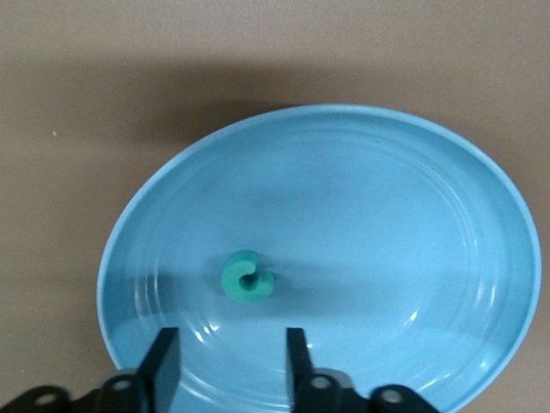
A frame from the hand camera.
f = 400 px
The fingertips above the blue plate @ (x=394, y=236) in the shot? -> No.
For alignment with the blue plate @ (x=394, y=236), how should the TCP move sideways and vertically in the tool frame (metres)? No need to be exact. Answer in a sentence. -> In the plane normal to the approach direction, the tool must move to align with the blue plate by 0.08 m to the right and 0.04 m up.
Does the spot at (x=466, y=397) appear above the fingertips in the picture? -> No.
